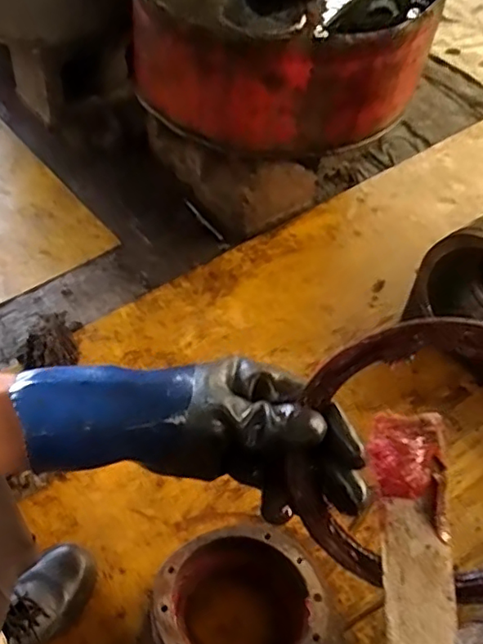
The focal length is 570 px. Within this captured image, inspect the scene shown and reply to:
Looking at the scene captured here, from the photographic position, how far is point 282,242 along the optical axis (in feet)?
4.076

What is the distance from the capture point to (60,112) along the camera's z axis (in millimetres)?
1327

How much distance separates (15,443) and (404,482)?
0.767 feet

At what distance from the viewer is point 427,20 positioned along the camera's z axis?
107.6 centimetres

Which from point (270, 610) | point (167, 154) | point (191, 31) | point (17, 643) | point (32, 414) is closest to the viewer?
point (32, 414)

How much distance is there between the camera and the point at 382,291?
1.180 meters

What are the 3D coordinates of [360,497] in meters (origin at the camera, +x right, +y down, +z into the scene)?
(0.068, 0.104, 0.335)

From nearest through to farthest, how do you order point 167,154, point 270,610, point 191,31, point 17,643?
1. point 17,643
2. point 270,610
3. point 191,31
4. point 167,154

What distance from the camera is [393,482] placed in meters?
0.291

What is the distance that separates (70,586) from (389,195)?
103.3 centimetres

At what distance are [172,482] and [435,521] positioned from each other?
64.3 cm

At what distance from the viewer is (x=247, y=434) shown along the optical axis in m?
0.337

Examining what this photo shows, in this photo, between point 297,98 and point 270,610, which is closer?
point 270,610

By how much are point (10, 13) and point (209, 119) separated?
0.483 metres

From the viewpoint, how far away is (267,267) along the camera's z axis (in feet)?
3.913

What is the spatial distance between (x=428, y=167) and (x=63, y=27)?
0.821 m

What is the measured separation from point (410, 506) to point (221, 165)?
0.979m

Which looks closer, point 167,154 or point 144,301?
point 144,301

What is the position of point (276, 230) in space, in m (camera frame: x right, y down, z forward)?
(0.060, -0.173, 1.268)

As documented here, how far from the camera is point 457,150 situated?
1.474 m

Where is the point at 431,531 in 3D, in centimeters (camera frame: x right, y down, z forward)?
(9.5, 10.8, 29.5)

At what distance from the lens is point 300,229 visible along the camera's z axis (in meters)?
1.265
